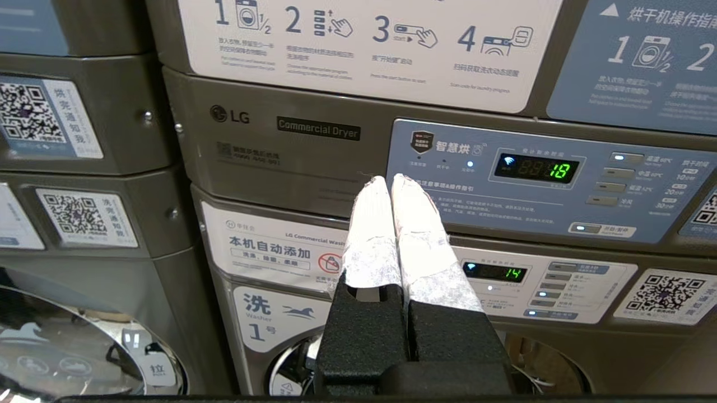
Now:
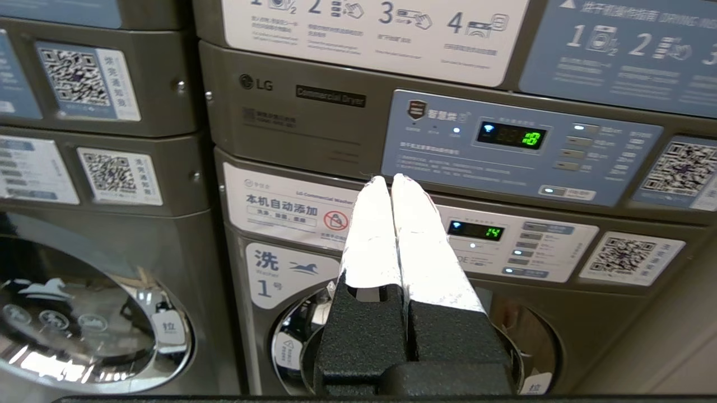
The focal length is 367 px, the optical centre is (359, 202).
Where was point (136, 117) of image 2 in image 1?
[98, 154]
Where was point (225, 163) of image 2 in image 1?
[203, 202]
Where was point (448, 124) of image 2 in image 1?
[460, 157]
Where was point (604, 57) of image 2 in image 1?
[654, 74]
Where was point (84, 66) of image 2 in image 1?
[32, 100]
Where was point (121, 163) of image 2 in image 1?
[87, 204]
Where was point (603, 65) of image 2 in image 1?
[652, 83]
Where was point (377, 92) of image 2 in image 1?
[374, 123]
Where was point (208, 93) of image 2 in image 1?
[178, 125]
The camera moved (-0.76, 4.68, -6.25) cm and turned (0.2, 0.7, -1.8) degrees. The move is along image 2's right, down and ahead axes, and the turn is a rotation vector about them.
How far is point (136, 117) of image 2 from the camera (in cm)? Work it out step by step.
Match in image 1: (98, 154)
Lens distortion: small
Without the rotation = (98, 154) rotated by (-0.2, -0.7, 1.8) degrees = (93, 147)
Shift in x = 93 − 136 = -43 px
Pixels from centre = 93 − 359 = -266 px
Depth = (focal length × move right − pixels from centre × move ahead) ÷ shift = (367 × (-0.76) − (-266) × (-6.25)) ÷ (-43) = (-278.92 − 1662.5) ÷ (-43) = -1941.42 ÷ (-43) = 45.1 cm
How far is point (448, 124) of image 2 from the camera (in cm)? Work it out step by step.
Match in image 1: (460, 157)
Lens distortion: small
Without the rotation = (460, 157) rotated by (-0.2, -0.7, 1.8) degrees = (456, 162)
Shift in y = 162 − 124 = 38 px
Pixels from centre = 162 − 202 = -40 px
Depth = (focal length × move down − pixels from centre × move ahead) ÷ shift = (367 × 4.68 − (-40) × (-6.25)) ÷ 38 = (1717.56 − 250) ÷ 38 = 1467.56 ÷ 38 = 38.6 cm
